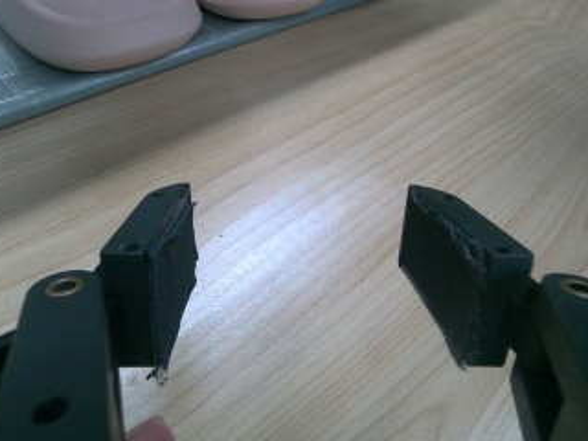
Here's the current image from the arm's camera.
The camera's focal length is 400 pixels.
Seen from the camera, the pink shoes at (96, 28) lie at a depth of 16 centimeters.
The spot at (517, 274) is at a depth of 8 centimeters.
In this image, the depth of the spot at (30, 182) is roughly 16 centimeters.
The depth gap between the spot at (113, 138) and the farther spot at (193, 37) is 4 centimeters.
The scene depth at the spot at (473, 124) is 24 centimeters.
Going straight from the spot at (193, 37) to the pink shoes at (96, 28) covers 6 centimeters.
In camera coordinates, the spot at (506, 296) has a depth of 8 centimeters.
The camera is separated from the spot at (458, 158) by 23 centimeters.
